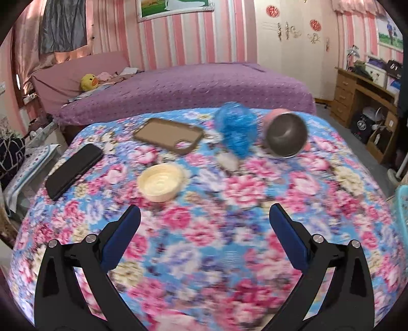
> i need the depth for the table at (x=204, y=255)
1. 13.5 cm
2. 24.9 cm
1
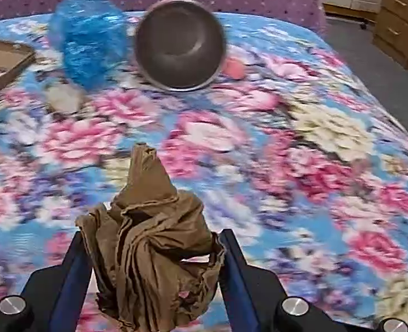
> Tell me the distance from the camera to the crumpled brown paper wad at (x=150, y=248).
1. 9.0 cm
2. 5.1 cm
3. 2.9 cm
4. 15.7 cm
1
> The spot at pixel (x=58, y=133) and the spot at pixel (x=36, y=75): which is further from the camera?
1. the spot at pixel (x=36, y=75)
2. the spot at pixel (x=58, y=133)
1
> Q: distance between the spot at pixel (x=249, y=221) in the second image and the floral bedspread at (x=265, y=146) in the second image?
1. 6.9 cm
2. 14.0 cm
1
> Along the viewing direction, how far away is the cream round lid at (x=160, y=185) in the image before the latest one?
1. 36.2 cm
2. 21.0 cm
2
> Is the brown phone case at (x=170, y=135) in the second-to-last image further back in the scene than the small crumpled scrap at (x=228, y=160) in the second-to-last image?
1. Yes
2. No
1
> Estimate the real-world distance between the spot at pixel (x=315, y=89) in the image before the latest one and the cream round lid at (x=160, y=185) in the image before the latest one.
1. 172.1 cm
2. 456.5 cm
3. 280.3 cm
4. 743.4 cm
3
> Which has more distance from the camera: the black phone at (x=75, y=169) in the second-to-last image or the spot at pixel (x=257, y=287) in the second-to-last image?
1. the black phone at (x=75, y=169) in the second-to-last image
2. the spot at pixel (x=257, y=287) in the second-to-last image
1
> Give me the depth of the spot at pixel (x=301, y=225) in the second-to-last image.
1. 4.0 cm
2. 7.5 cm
2
